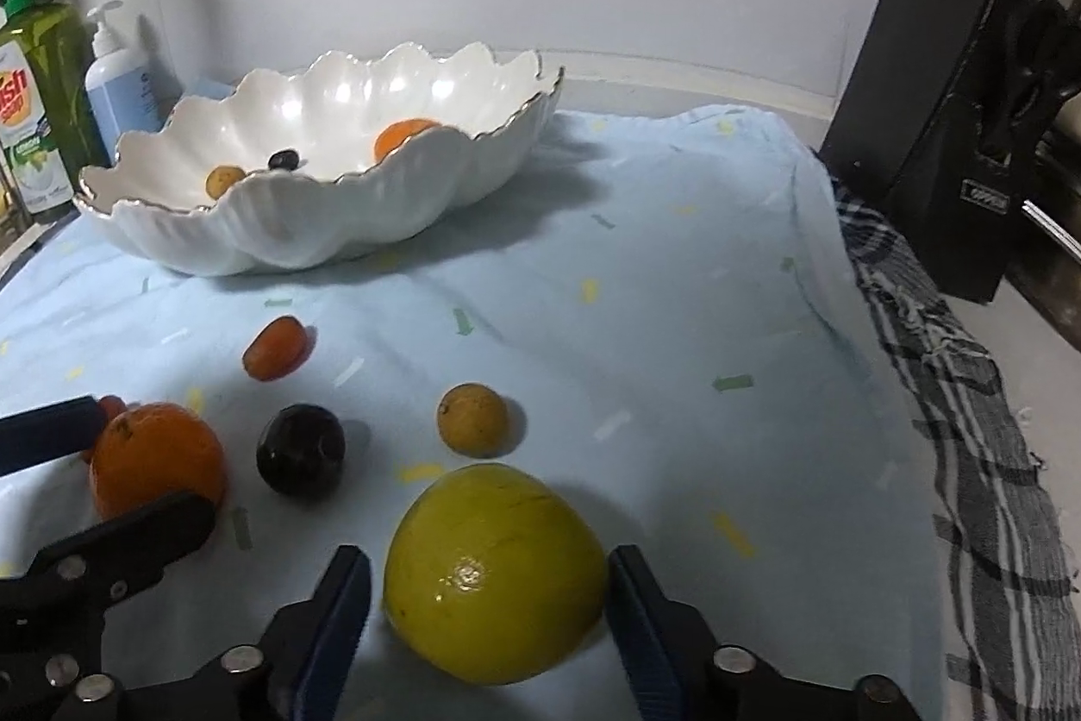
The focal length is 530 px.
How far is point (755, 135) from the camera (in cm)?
29.2
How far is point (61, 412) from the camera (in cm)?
13.5
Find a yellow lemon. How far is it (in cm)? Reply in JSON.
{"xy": [495, 573], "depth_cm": 9.2}
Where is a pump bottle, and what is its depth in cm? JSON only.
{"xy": [122, 78], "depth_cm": 31.5}
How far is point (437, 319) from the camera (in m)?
0.206
